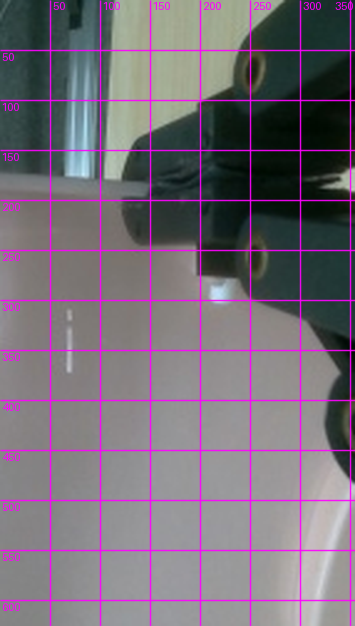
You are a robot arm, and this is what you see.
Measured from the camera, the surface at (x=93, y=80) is 111.4 cm away.
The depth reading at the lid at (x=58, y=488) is 18.6 cm.
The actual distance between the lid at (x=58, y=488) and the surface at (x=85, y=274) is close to 7.5 cm.
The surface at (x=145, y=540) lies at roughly 20.1 cm from the camera.
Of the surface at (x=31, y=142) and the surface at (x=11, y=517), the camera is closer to the surface at (x=11, y=517).
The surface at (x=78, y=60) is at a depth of 112.5 cm.
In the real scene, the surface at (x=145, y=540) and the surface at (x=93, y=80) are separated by 109.8 cm, point to point.
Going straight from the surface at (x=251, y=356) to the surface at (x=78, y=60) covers 112.9 cm.
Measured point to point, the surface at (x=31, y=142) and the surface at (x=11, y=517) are 121.4 cm apart.
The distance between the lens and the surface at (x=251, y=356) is 18.2 cm.
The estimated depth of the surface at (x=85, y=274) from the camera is 16.4 cm.
